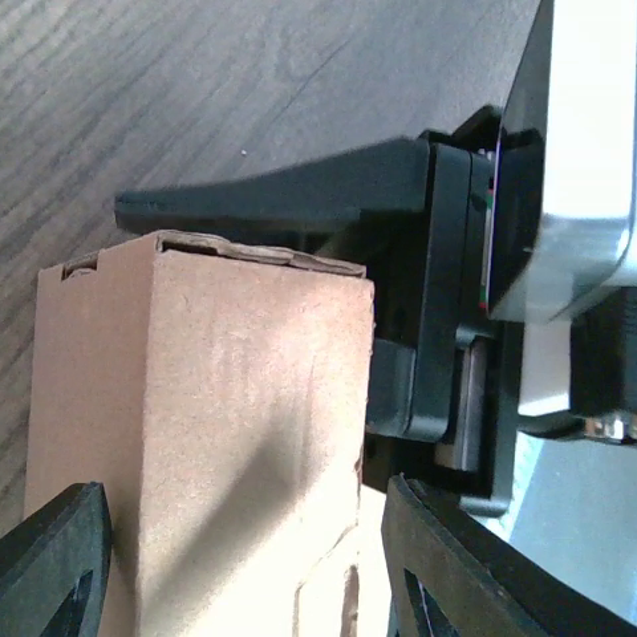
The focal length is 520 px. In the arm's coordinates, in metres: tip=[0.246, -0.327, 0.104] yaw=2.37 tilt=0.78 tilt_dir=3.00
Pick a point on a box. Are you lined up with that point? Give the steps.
Box: at (202, 361)
Where the gripper would land if lowered straight down: (240, 509)
Offset right in the image ≈ -0.007 m
Offset up in the image ≈ 0.028 m
Image right, in the arm's axes = (cos(yaw), sin(yaw)) = (cos(2.37), sin(2.37)) = (-0.717, 0.697)
Image up, in the arm's axes = (-sin(yaw), cos(yaw)) = (-0.697, -0.717)
Move = offset right * image right + offset up * image up = -0.007 * (-0.717, 0.697) + 0.028 * (-0.697, -0.717) = (-0.014, -0.025) m
New position = tip + move = (0.246, -0.327) + (-0.014, -0.025) = (0.232, -0.352) m
Distance to move = sqrt((-0.014)^2 + (-0.025)^2) = 0.029 m
Lined up (within 0.02 m)? 0.029 >= 0.02, so no
